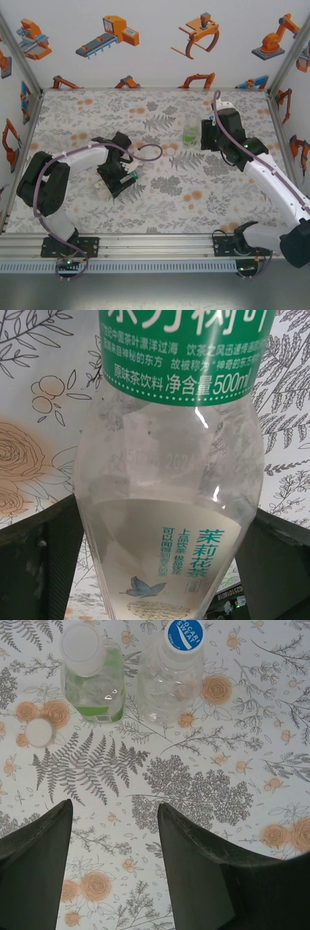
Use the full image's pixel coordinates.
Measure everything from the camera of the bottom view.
Q1. How much reach is still needed along the approach axis to get level with the green bottle at (x=97, y=691), in centimeters? Round it.
A1. 12 cm

Q2. Is the white cap at (x=38, y=731) sitting left or right of the fingertips?
A2. left

Q3. For the blue cap at (x=185, y=634), what's the left/right correction for the gripper, in centimeters? Round it.
A3. 5 cm right

